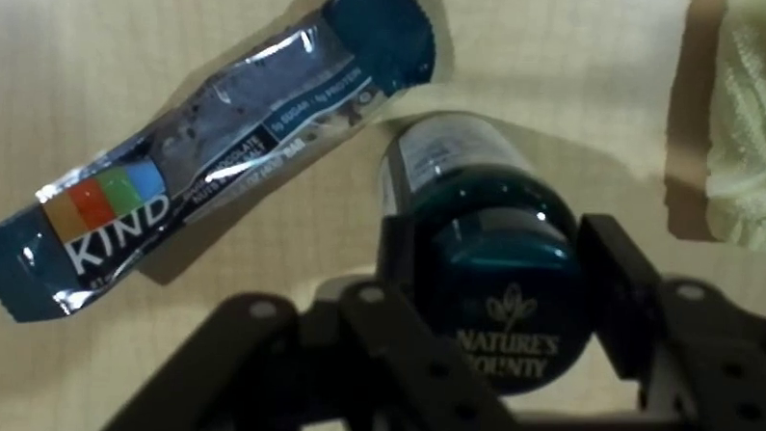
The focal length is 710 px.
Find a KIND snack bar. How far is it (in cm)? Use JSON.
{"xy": [214, 144], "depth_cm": 22.4}
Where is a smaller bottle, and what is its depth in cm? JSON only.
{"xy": [507, 300], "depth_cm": 15.0}
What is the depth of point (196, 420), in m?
0.09
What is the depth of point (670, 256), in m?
0.27
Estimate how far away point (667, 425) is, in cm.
9.8
